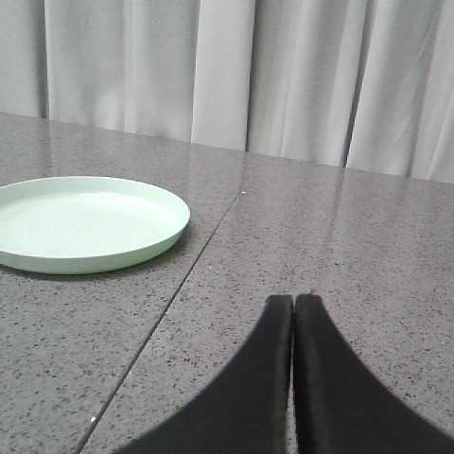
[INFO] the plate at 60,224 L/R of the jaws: Left.
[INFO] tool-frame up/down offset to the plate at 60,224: 95 millimeters down.
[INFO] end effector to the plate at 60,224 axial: 297 millimeters.
